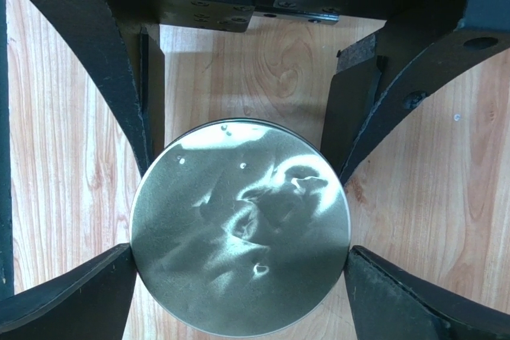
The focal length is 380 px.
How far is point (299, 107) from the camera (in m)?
0.201
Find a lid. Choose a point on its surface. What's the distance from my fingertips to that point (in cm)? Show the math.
Where the fingertips would meet: pixel (237, 256), depth ~ 14.9 cm
Lid: pixel (240, 227), depth ~ 13.9 cm
Forward = object depth - fingertip depth = 13.9 - 14.9 = -1.0 cm
Right of the fingertips ~ 0.1 cm
Down from the fingertips ~ -1.2 cm
Straight-line distance = sqrt(forward**2 + right**2 + down**2) = sqrt((-1.0)**2 + 0.1**2 + (-1.2)**2) = 1.6 cm
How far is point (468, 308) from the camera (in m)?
0.085
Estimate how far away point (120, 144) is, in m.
0.219
